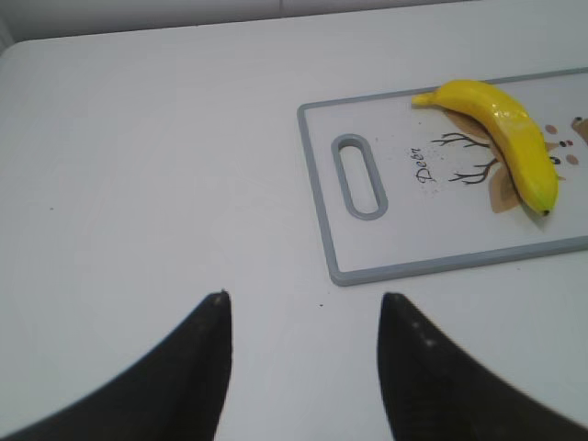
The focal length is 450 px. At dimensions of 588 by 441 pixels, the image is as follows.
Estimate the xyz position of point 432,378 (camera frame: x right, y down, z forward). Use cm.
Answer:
(2.4, 3.0, 8.0)

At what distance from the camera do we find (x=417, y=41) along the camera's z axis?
59.3 cm

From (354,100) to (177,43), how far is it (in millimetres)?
268

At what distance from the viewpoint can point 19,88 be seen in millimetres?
575

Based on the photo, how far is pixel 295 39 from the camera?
2.004 feet

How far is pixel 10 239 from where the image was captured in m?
0.436

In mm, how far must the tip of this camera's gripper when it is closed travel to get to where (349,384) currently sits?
247

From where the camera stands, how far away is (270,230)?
42.8 cm

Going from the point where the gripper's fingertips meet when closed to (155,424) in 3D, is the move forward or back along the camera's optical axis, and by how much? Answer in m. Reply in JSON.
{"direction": "back", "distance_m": 0.056}

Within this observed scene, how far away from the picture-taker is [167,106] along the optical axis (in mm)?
541

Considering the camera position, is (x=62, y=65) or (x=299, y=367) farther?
(x=62, y=65)

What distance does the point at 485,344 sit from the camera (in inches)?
14.02

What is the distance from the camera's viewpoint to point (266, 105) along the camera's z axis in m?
0.534

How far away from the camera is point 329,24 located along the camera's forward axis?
630 millimetres

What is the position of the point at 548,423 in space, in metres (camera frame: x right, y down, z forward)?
(0.036, 0.031, 0.065)

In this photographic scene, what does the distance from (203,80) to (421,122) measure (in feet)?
0.893

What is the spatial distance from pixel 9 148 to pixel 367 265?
0.419 meters

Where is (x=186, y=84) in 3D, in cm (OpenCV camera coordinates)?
(-13.6, -15.2, 56.4)

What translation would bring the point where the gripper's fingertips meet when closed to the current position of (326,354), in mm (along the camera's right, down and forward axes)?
(22, 84, 236)

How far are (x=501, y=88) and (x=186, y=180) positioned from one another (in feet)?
1.216

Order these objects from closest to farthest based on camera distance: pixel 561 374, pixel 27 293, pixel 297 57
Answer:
pixel 561 374 < pixel 27 293 < pixel 297 57

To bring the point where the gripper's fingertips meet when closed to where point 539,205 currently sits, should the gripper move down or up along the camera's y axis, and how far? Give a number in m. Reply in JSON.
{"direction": "up", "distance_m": 0.034}

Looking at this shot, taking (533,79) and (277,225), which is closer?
(277,225)

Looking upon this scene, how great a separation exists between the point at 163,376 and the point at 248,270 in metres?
0.327

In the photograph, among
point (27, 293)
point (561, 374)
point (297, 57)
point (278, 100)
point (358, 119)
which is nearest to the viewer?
point (561, 374)

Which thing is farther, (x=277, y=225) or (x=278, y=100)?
(x=278, y=100)

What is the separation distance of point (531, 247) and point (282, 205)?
227 mm
